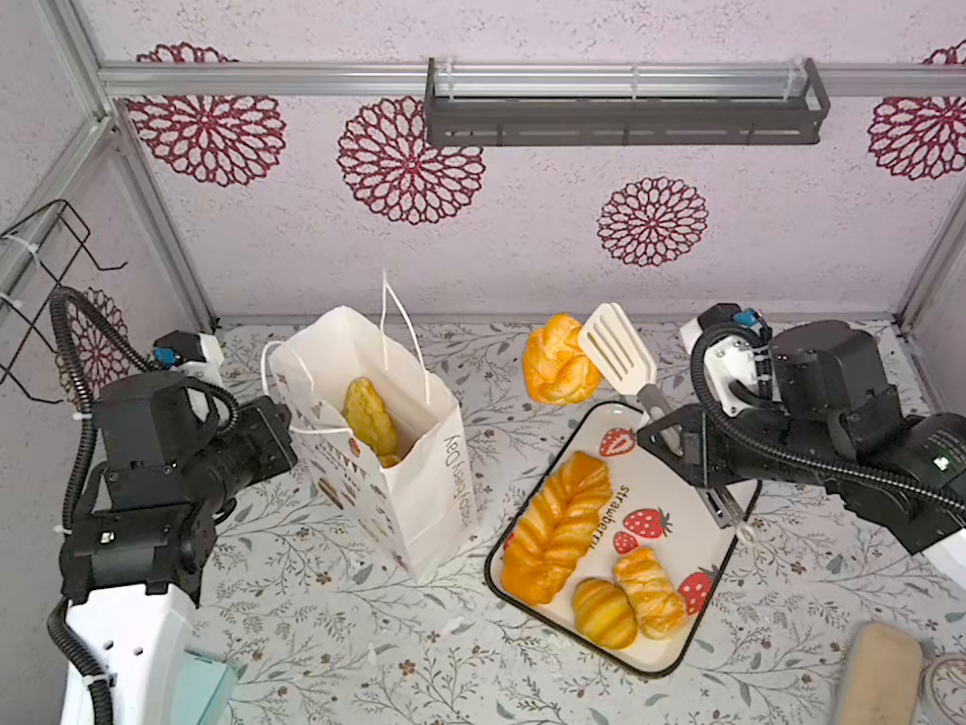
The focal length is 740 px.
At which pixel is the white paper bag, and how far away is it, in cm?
(360, 402), 96.3 cm
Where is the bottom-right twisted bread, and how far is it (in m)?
(659, 609), 0.882 m
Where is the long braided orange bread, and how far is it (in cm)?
(550, 539), 95.5 cm
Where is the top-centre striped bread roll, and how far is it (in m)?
(371, 423), 0.955 m
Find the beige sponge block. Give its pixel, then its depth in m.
(875, 710), 0.804 m
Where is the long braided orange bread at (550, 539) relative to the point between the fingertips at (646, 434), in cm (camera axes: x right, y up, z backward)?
-8.0, -15.0, -26.5
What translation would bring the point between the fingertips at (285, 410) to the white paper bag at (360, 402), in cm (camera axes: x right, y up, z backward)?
2.7, 0.5, -21.8
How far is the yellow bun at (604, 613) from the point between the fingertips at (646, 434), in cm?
28.7
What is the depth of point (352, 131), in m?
1.02
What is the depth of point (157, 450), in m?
0.52
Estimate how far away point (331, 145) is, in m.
1.04
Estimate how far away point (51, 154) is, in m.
0.89
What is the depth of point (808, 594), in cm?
93.7
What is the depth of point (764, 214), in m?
1.14
